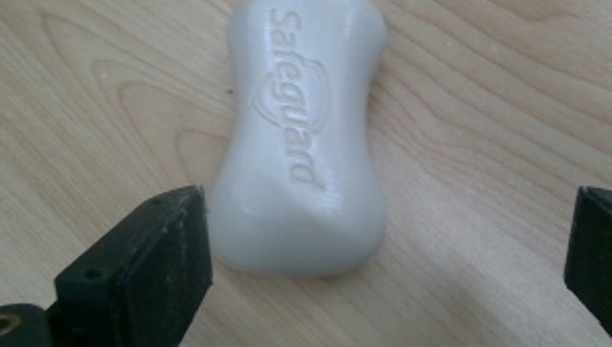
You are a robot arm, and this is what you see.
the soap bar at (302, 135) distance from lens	12.3 cm
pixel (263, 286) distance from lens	14.2 cm
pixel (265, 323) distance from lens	13.8 cm
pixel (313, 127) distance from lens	12.3 cm
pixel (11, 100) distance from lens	17.4 cm
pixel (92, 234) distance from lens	15.4 cm
